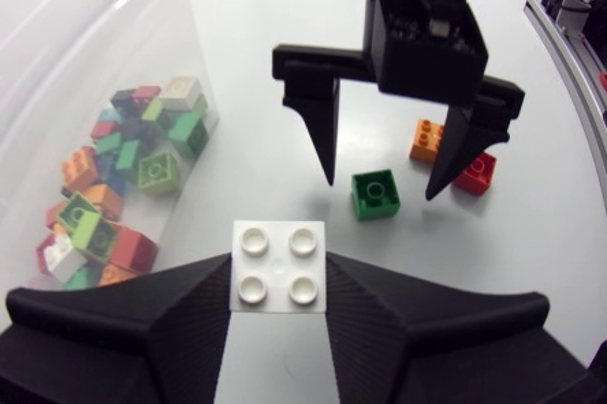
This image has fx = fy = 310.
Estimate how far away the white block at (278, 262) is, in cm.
10.7
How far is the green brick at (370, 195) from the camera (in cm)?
23.4
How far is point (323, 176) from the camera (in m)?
0.261
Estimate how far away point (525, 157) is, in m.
0.231
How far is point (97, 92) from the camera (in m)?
0.145
